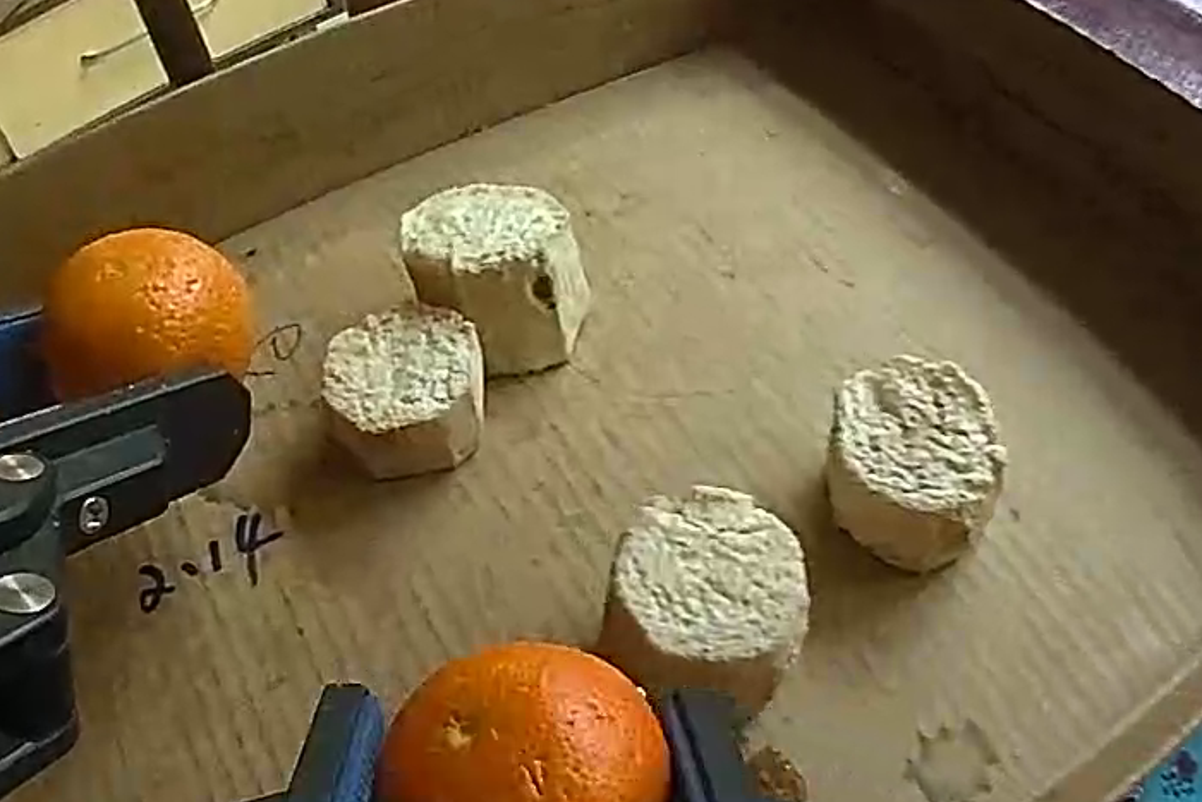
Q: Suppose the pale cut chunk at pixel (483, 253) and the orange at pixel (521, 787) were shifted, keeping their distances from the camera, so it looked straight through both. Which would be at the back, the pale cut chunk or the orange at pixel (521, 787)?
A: The pale cut chunk
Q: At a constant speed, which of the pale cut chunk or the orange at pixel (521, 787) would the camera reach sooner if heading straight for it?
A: The orange
